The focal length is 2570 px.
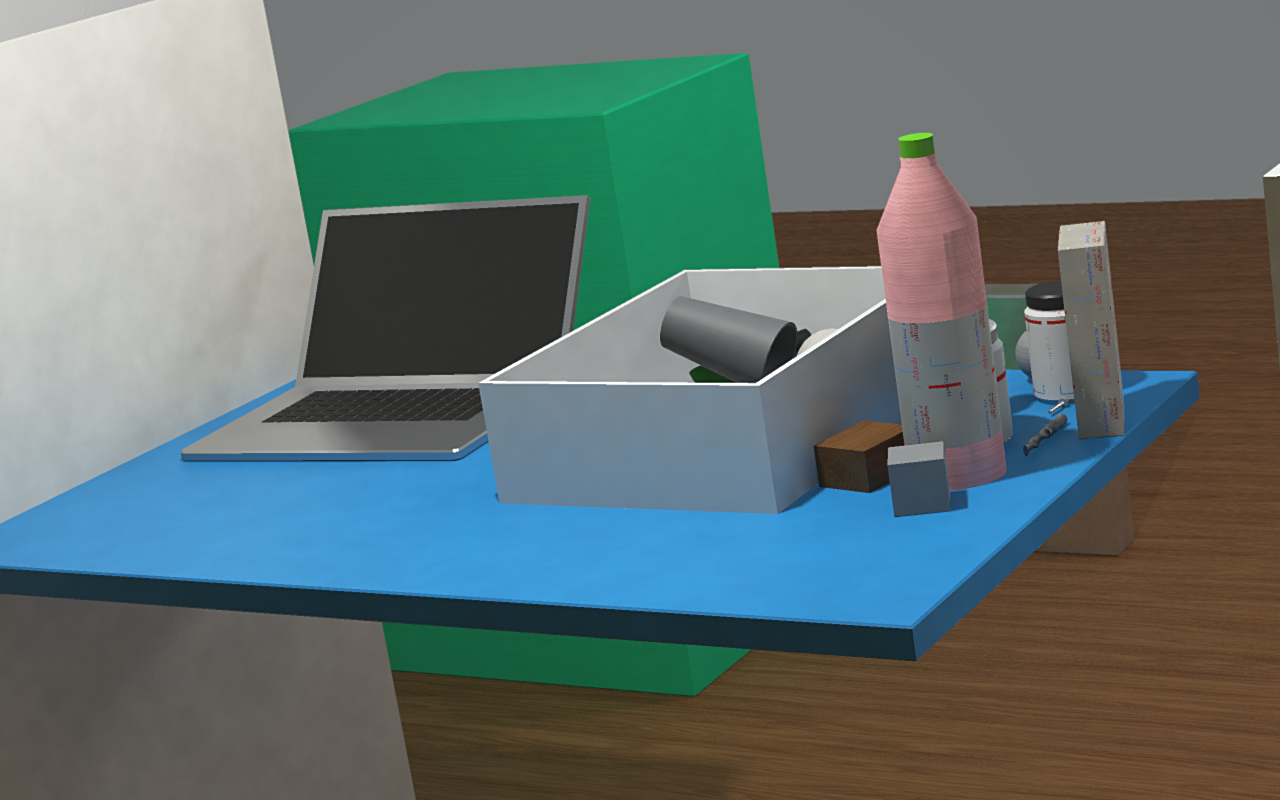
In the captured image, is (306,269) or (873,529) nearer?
(873,529)

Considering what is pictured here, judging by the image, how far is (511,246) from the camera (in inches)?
113.23

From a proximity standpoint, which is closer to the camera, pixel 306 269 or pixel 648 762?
pixel 306 269

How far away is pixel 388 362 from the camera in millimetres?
2906

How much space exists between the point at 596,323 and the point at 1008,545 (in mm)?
598

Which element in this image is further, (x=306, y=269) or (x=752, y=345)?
(x=306, y=269)

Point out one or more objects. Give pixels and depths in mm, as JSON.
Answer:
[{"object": "box", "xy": [1091, 330], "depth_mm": 2330}, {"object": "cup", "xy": [728, 339], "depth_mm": 2372}]

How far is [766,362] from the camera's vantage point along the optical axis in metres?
2.424

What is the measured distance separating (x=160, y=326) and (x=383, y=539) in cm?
57.3

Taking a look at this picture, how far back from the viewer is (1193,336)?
5761 millimetres

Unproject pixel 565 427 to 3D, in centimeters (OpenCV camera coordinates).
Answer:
(-6.9, 2.5, 237.8)

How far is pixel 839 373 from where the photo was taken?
2390 millimetres

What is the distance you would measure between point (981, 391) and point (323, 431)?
802 millimetres

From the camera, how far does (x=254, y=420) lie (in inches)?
111.61

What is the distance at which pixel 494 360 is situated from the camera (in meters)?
2.843

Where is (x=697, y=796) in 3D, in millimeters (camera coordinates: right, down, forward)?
(85, 588, 3810)

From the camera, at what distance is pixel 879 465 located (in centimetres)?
231.3

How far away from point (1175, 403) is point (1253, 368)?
309.5 cm
